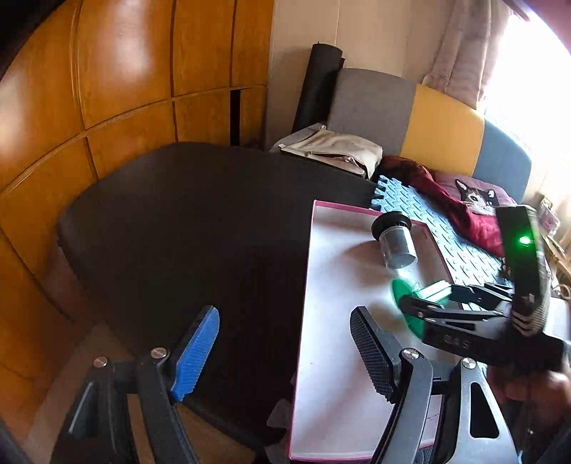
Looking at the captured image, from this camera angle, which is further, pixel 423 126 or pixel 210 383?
pixel 423 126

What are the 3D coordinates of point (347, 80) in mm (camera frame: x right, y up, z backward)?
(303, 809, -786)

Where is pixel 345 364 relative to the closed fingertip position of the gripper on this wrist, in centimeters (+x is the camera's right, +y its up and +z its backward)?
(5.6, -6.9, -4.3)

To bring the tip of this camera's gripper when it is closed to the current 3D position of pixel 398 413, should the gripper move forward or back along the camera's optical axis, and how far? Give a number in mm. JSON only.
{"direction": "back", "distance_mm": 87}

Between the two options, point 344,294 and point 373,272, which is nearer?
point 344,294

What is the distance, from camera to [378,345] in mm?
79

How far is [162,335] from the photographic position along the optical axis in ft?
0.62

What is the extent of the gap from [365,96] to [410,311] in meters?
1.01

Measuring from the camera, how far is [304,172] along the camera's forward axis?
0.47 m

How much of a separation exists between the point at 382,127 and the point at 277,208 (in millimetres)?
810

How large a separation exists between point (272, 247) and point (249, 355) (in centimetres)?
14.8

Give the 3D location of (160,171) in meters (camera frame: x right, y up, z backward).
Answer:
(-0.310, 0.196, -0.467)

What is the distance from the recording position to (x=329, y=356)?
0.587ft

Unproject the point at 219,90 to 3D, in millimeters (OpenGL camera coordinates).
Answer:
(-309, 765, -821)

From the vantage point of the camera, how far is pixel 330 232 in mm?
298

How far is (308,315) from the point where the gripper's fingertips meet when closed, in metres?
0.09

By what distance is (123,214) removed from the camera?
337mm

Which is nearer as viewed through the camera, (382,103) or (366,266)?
(366,266)

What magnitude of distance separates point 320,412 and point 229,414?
0.250 ft

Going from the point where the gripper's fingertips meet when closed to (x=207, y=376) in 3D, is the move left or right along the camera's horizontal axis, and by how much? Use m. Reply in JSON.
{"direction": "left", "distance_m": 0.069}

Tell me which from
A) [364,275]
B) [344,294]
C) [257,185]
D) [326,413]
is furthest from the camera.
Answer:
[257,185]

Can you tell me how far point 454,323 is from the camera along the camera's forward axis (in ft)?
0.38

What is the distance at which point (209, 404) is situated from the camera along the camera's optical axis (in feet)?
0.48

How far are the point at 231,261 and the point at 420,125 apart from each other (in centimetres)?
99.3

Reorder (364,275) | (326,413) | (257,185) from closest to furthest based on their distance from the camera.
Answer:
(326,413) < (364,275) < (257,185)

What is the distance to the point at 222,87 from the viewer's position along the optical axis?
0.83 metres

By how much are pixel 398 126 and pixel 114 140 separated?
1128 millimetres
